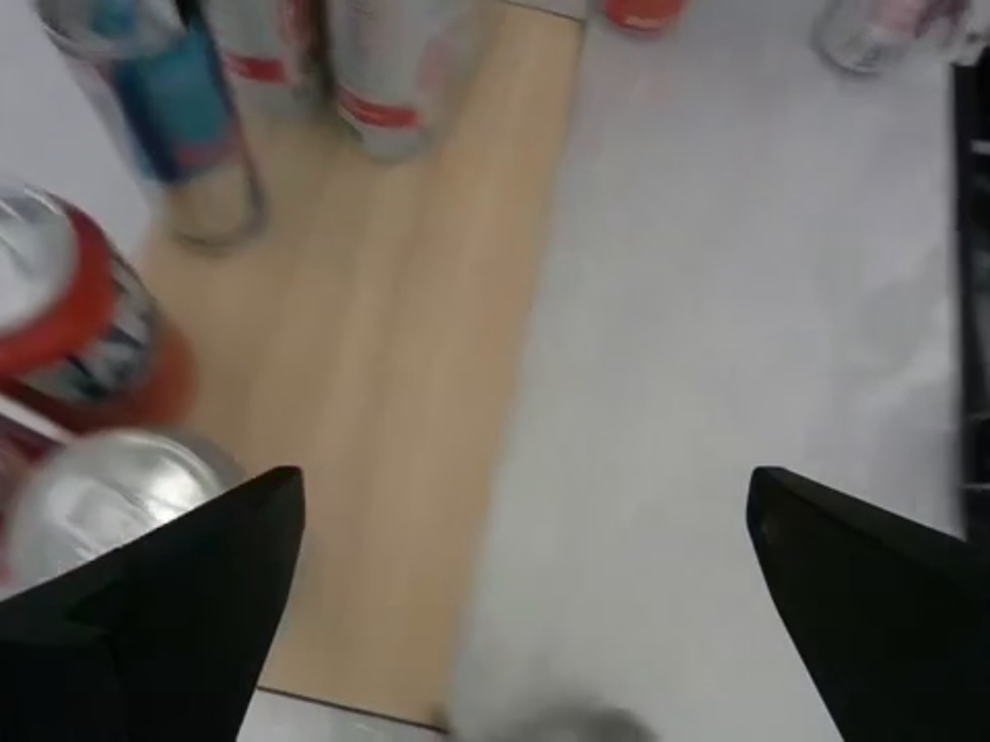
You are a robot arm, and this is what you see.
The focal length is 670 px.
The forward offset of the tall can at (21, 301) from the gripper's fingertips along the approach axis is 94 mm.
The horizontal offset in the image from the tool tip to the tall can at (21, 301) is 139 mm left.
